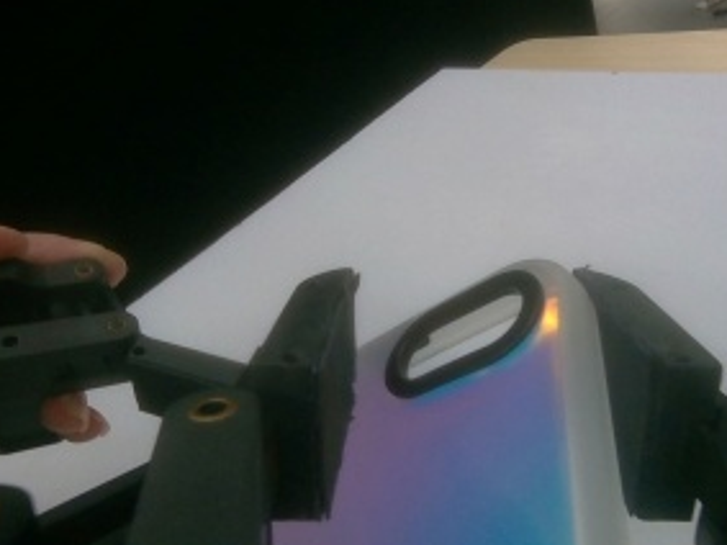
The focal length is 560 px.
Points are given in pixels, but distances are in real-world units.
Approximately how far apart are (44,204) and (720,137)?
81.2 cm

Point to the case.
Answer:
(473, 469)

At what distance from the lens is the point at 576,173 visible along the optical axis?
0.313 metres

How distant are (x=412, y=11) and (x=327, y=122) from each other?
370 millimetres

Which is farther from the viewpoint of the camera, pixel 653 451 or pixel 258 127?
pixel 258 127

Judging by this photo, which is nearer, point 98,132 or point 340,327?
point 340,327

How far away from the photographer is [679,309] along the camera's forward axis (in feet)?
0.693

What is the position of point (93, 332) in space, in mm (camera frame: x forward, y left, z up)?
(146, 67, -15)

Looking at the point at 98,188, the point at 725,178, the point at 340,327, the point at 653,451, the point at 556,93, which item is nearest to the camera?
the point at 653,451

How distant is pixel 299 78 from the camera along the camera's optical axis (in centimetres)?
107.4

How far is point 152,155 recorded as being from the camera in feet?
2.954

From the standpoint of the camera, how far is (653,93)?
0.337 m

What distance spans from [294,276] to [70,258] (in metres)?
0.216

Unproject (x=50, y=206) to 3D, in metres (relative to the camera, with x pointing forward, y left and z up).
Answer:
(0.804, 0.427, 0.090)

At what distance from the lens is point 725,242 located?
0.736ft

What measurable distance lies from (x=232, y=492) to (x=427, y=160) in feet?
1.219

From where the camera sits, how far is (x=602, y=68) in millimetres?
429

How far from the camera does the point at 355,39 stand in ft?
3.798
